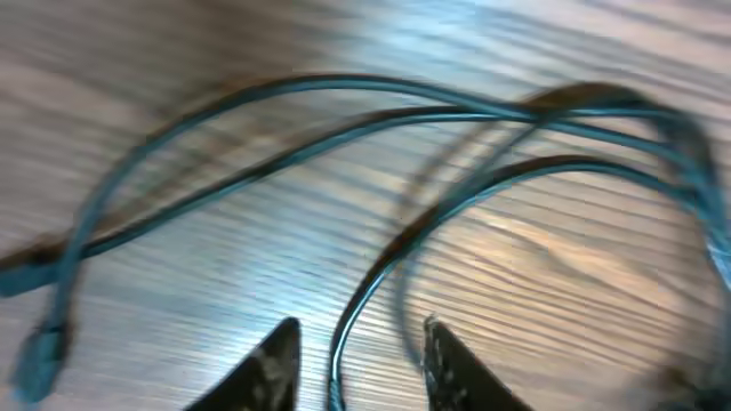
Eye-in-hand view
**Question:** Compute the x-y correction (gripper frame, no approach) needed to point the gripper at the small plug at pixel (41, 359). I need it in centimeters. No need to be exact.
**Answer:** 13 to the left, then 5 down

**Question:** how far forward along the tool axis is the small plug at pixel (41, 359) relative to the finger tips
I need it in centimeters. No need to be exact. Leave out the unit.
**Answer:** 3

